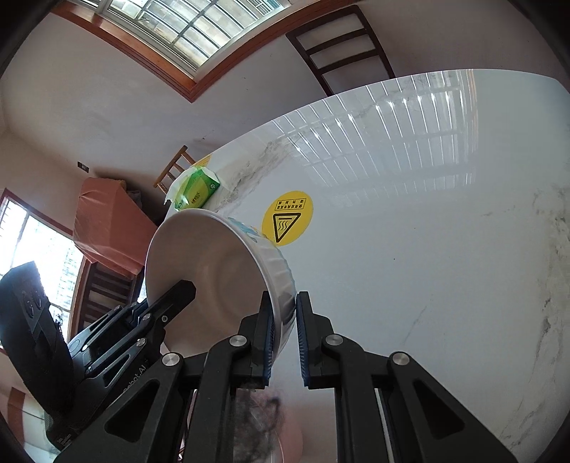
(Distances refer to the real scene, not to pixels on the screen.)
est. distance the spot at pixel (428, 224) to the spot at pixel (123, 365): 0.296m
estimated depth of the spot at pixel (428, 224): 0.208m
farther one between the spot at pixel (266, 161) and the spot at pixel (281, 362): the spot at pixel (266, 161)
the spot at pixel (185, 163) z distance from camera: 1.466m
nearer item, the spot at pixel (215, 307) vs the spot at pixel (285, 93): the spot at pixel (215, 307)
